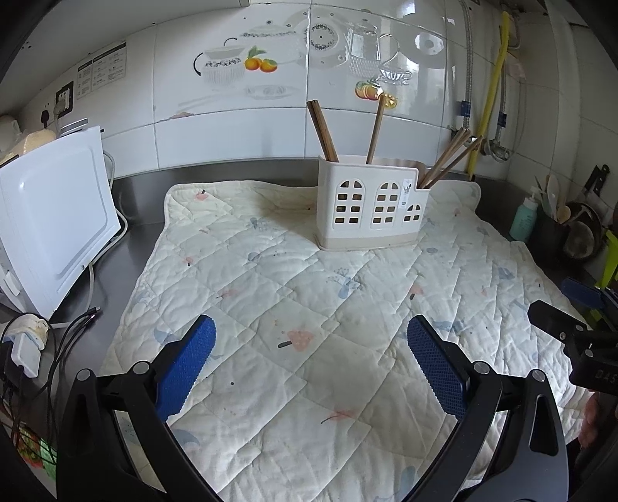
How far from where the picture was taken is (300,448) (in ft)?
0.46

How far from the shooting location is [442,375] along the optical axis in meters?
0.07

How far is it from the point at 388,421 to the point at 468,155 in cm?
64.4

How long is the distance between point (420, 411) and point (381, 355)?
0.247 ft

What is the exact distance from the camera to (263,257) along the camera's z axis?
357 millimetres

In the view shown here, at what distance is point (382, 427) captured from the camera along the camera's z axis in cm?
15.5

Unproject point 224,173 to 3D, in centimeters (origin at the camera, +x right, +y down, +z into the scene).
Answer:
(-17.7, -15.7, 44.6)

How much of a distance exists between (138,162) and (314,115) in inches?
16.84

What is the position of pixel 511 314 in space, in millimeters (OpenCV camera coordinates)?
(298, 96, 251)

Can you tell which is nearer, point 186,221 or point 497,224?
point 186,221

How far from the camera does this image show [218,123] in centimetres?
40.7

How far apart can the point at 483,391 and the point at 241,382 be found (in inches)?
7.78

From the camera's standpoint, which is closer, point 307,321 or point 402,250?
point 307,321

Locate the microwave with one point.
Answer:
[54, 228]

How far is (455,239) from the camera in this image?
43.5 centimetres

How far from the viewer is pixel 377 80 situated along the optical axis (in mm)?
397

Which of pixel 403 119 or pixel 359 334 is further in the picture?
pixel 403 119

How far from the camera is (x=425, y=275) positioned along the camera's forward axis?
331 millimetres
